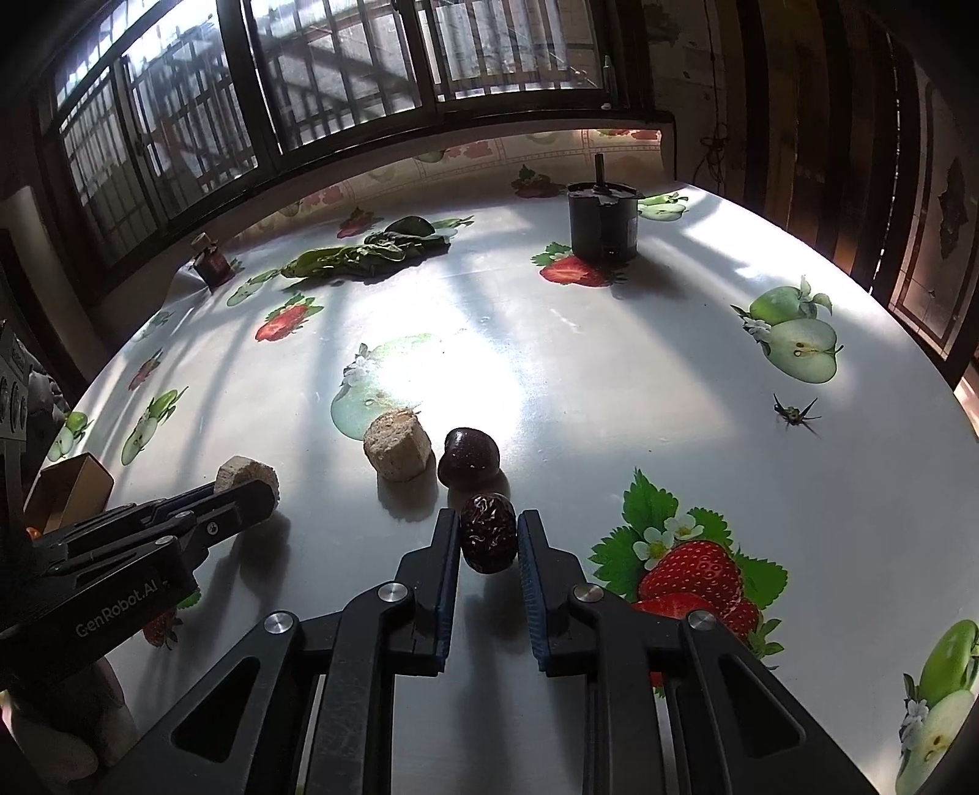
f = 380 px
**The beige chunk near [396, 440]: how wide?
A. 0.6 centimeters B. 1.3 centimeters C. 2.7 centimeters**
C

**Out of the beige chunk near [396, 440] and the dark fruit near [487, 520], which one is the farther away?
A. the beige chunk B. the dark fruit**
A

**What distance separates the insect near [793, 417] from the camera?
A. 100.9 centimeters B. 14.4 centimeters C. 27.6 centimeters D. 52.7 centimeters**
B

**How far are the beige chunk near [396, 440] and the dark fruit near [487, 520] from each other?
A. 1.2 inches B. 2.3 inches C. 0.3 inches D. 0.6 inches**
B

